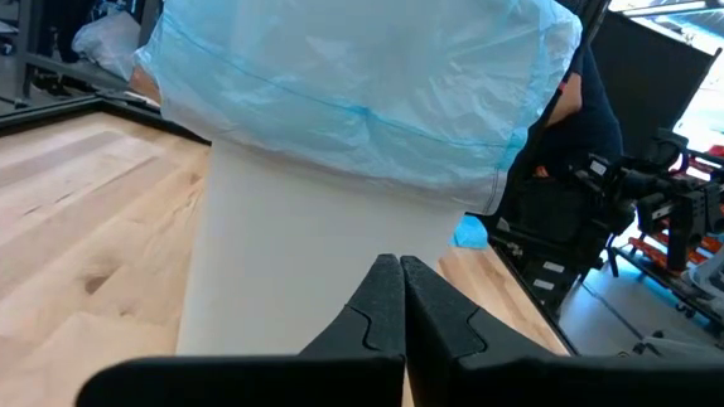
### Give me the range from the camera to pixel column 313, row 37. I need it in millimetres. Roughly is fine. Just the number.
183

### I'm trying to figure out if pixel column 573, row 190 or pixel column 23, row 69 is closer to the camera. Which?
pixel column 573, row 190

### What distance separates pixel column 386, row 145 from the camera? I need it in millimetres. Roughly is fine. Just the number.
207

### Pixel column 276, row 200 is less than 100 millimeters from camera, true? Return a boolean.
false

